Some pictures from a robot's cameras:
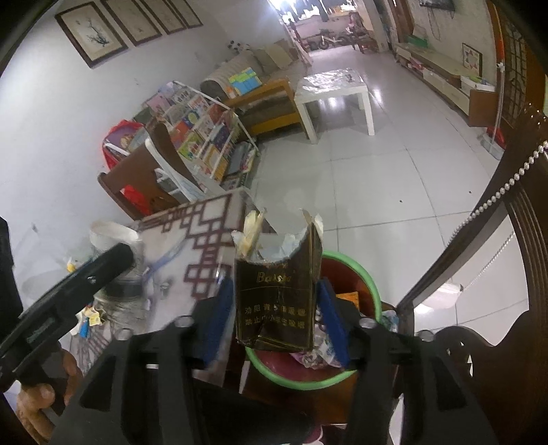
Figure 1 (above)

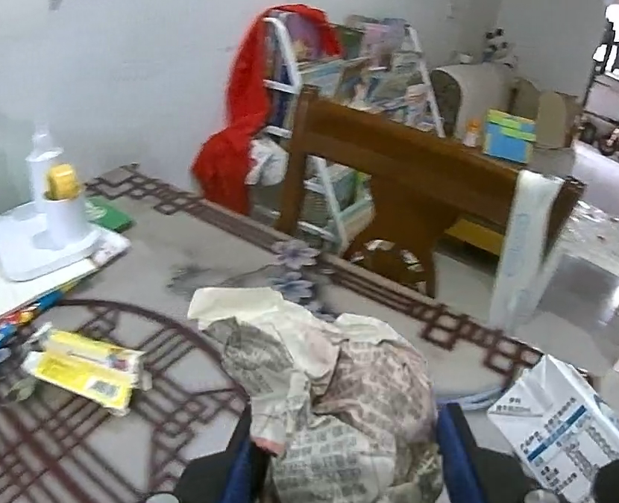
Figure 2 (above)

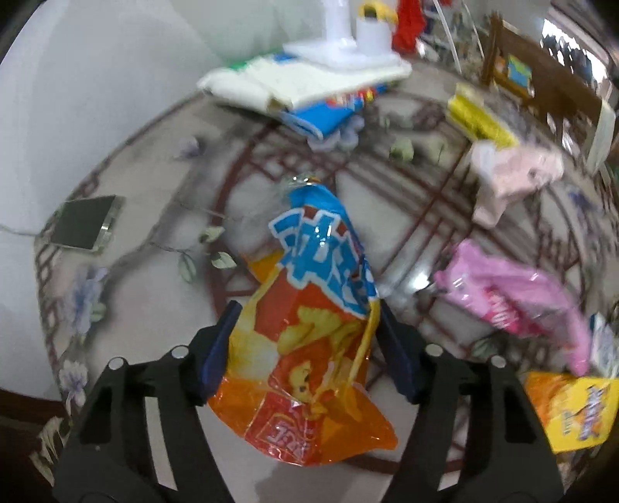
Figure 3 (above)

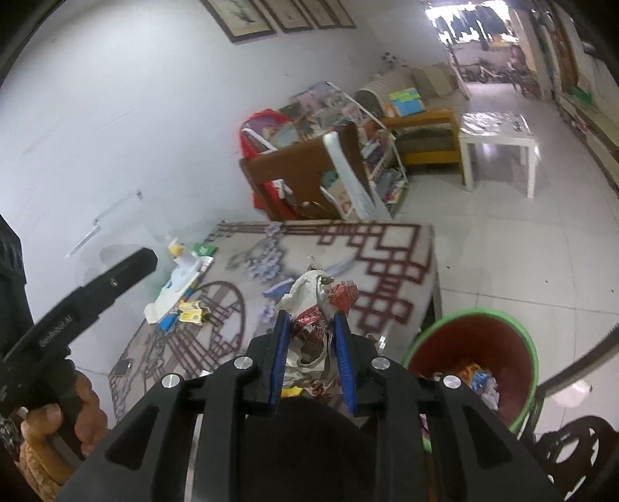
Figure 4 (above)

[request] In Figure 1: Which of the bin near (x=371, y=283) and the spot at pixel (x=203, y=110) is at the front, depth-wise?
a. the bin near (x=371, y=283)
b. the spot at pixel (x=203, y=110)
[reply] a. the bin near (x=371, y=283)
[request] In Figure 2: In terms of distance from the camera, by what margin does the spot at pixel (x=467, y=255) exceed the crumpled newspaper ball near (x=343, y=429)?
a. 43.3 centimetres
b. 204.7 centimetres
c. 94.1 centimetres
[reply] b. 204.7 centimetres
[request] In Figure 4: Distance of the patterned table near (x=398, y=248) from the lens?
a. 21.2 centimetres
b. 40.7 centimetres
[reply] b. 40.7 centimetres
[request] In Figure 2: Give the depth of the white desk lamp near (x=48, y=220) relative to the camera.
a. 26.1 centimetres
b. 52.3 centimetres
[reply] b. 52.3 centimetres
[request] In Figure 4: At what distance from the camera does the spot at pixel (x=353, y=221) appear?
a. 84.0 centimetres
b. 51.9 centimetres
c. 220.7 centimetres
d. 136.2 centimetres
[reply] b. 51.9 centimetres
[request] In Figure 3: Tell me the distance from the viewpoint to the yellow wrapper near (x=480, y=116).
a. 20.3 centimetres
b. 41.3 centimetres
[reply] a. 20.3 centimetres
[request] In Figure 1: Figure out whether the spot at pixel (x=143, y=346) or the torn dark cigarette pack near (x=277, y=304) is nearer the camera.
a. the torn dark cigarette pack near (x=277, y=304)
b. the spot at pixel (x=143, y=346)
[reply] b. the spot at pixel (x=143, y=346)
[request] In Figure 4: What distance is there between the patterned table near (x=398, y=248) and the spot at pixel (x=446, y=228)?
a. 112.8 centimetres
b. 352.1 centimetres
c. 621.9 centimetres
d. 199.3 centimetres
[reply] a. 112.8 centimetres
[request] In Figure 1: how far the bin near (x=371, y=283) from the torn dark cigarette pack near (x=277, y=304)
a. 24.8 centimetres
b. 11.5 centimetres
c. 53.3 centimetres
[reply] a. 24.8 centimetres
